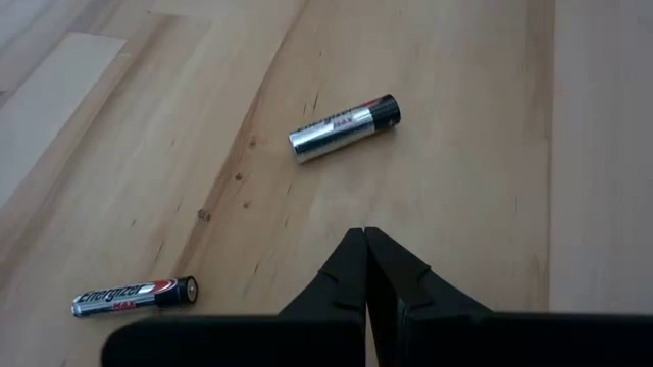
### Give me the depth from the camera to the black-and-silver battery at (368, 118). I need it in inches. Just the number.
5.6

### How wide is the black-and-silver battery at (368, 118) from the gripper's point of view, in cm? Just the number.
1.4

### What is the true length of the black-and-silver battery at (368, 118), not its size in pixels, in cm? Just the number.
4.9

